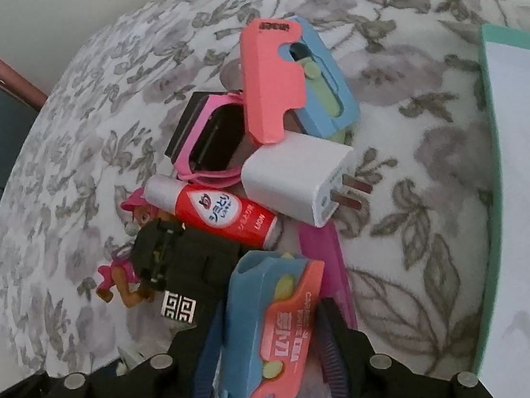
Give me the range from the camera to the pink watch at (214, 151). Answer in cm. It's roughly 18.1 cm from the lens.
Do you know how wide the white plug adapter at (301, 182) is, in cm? Close to 5.1 cm.
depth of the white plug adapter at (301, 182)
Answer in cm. Estimated at 13.4 cm.
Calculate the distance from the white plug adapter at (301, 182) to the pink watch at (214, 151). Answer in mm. approx 73 mm
